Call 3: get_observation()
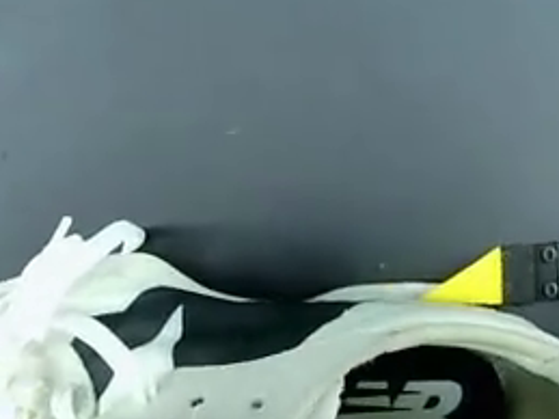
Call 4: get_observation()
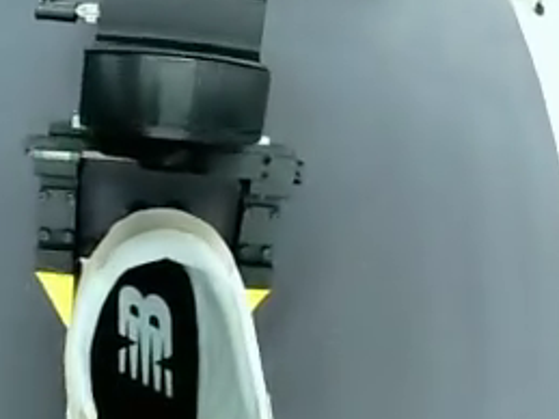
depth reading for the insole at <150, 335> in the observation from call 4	22 cm
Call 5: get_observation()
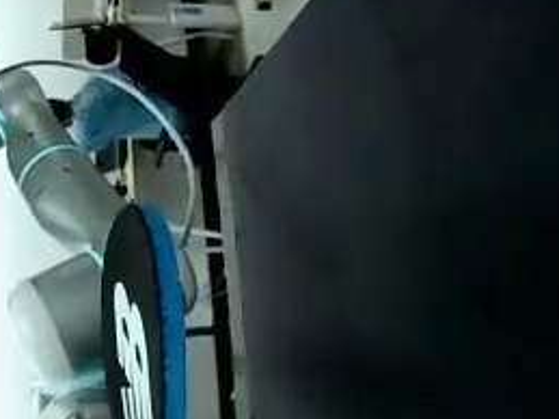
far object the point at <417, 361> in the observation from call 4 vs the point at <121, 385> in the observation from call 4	the point at <417, 361> in the observation from call 4
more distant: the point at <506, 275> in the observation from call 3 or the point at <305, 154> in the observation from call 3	the point at <305, 154> in the observation from call 3
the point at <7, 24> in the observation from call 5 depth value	295 cm
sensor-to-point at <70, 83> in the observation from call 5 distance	303 cm
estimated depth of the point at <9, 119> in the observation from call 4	26 cm
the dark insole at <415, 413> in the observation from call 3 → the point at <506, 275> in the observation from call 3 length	6 cm
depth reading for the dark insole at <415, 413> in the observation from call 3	16 cm
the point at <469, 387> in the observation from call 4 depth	33 cm
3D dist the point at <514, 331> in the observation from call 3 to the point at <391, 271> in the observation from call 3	8 cm
